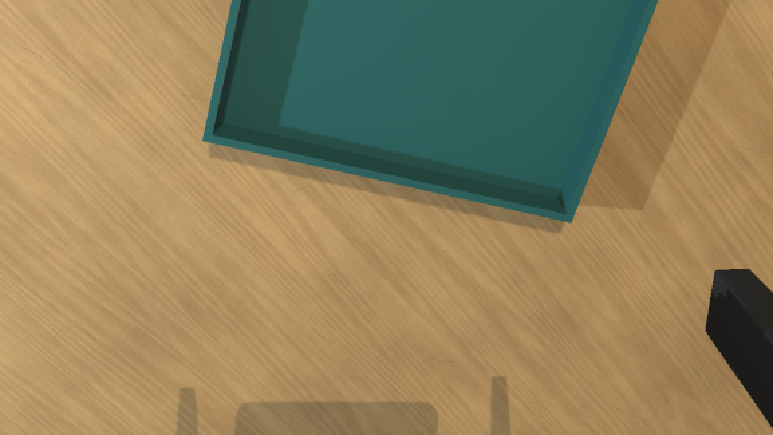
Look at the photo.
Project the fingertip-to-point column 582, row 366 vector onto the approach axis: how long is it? Roughly 0.176 meters ahead of the tips.
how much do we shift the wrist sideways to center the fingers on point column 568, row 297 About 0.091 meters to the right, I think.
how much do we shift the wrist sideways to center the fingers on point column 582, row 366 0.100 meters to the right or so.
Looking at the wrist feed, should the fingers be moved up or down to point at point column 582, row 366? Head down to aim at point column 582, row 366.
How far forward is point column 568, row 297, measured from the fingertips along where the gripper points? Around 0.177 meters forward.
